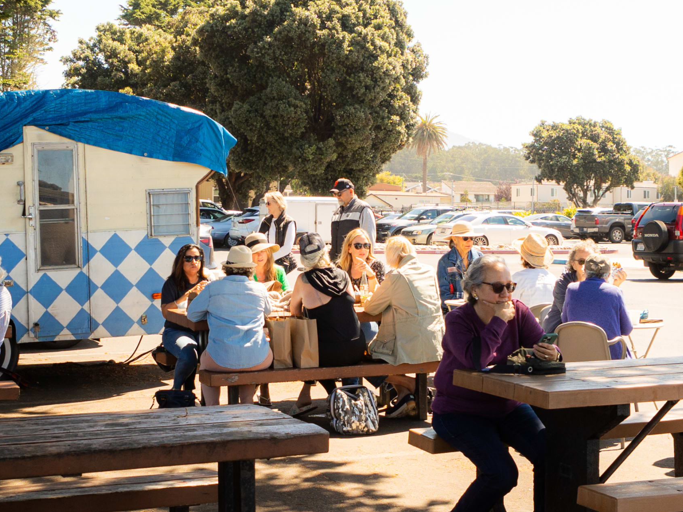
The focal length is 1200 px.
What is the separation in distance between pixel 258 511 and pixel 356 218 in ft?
22.6

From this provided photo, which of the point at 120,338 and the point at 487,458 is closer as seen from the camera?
the point at 487,458

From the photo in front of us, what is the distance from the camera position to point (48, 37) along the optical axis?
34.3m

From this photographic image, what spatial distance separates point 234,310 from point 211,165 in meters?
4.17

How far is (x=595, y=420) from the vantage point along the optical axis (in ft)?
19.2

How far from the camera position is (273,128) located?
4313cm

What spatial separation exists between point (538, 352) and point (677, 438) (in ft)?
5.74

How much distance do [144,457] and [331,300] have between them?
4.65 meters

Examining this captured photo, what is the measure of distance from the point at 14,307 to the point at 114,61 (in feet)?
128

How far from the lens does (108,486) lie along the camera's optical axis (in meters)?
6.79

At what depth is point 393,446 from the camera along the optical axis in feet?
29.3

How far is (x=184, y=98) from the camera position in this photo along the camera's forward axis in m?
46.3

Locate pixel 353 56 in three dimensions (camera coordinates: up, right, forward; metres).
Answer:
(7.36, 0.42, 43.49)

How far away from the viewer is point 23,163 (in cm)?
1189

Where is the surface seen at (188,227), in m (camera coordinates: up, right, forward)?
(0.31, -1.63, 12.77)

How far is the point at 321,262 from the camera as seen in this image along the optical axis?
947cm

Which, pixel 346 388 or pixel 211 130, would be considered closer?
pixel 346 388

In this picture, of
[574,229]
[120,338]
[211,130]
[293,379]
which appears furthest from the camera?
[574,229]

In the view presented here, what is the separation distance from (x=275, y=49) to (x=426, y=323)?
34.7 m

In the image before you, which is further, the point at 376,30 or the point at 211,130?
the point at 376,30

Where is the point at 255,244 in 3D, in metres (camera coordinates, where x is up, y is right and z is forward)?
(0.13, -0.91, 12.77)

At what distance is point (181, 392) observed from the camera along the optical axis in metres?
9.69

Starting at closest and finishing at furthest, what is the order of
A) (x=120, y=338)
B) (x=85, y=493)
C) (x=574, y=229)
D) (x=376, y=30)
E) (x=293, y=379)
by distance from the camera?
(x=85, y=493) < (x=293, y=379) < (x=120, y=338) < (x=376, y=30) < (x=574, y=229)
